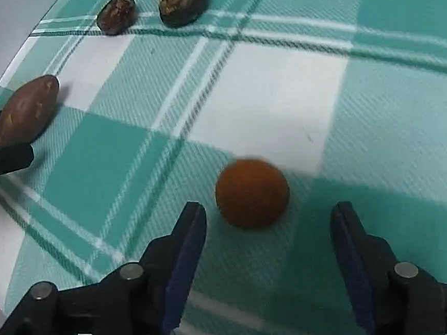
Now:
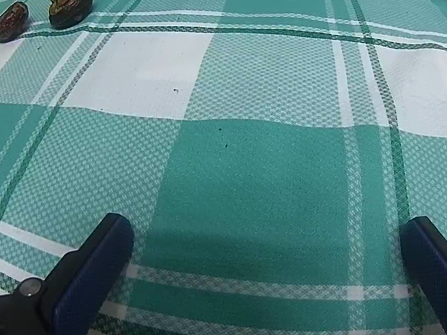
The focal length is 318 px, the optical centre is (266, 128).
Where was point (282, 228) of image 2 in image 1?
hidden
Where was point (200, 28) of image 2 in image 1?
[332, 47]
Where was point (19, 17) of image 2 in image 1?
[125, 12]
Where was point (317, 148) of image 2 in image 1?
[439, 228]
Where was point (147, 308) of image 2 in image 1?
out of view
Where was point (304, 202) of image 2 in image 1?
hidden
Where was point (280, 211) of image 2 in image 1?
hidden
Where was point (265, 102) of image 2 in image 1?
[398, 165]
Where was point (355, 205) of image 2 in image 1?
out of view
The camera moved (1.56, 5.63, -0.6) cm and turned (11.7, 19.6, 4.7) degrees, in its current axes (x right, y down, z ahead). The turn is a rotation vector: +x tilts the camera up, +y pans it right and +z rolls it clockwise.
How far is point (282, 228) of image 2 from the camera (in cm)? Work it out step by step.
In image 1: hidden, so can't triangulate
Estimated depth ≈ 10.9 cm
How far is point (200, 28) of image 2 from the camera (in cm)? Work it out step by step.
In image 1: (332, 47)
Lens distortion: too large to triangulate
Estimated depth ≈ 19.8 cm
